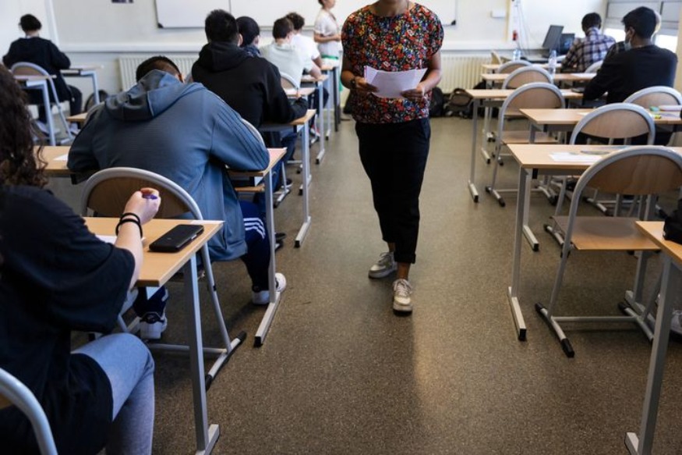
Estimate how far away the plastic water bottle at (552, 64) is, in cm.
559.2
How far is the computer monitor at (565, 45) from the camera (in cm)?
773.8
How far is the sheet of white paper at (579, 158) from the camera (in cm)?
240.6
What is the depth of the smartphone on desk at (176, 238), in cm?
148.7
